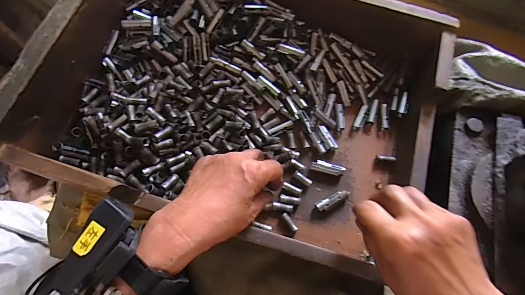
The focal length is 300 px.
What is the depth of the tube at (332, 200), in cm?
38.1
